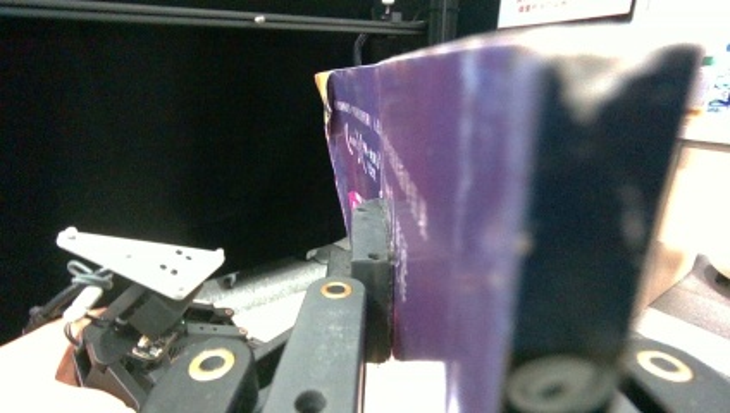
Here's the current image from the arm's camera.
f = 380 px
The camera sees the spot at (95, 97) at a depth of 1034 millimetres.
Of the spot at (701, 329) and the spot at (706, 183), the camera is closer to the spot at (706, 183).
As the crow flies, the spot at (81, 367) to the spot at (701, 329) is 1799 millimetres.
In this image, the depth of the spot at (81, 367) is roughly 218 millimetres.
For the spot at (720, 207) versus the spot at (402, 36), closer to the camera is the spot at (720, 207).
The camera is separated from the spot at (150, 42) by 1056 millimetres.
A string stretched from the spot at (706, 183) to the spot at (150, 42) would measure 1705 millimetres.
